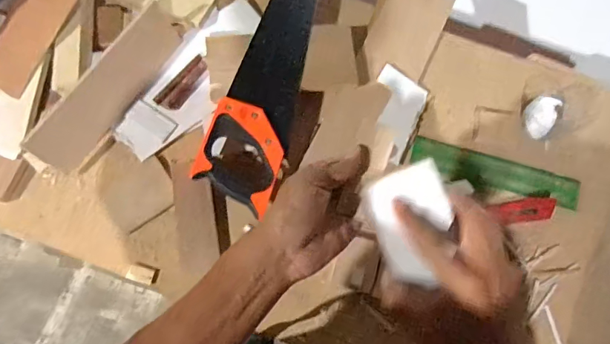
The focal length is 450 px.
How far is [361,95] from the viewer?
67.0 cm

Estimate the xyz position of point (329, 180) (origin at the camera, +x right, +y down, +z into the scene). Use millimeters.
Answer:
(22, 7, 391)

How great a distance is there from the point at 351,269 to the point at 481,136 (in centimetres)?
27.9

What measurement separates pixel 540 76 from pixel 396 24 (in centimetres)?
24.3

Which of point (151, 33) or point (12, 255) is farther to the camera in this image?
point (12, 255)

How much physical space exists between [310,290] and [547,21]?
81.6 cm

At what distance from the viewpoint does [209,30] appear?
679 millimetres

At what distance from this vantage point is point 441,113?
26.97 inches

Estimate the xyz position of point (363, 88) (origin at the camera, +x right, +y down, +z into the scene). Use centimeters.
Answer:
(8.8, -12.6, 67.1)

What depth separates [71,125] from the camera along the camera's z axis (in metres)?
0.596

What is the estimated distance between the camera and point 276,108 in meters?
0.645

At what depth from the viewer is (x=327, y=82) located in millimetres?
668

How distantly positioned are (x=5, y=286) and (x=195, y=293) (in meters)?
1.248

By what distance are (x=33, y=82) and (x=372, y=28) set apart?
1.568ft

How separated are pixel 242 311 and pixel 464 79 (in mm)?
512

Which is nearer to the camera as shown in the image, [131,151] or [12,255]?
[131,151]

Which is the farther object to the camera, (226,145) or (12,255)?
(12,255)

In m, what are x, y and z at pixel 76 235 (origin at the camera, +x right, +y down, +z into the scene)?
(-0.310, 0.085, 0.632)

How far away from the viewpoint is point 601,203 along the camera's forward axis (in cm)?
65.2

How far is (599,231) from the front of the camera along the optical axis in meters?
0.645

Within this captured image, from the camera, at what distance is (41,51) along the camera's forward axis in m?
0.593
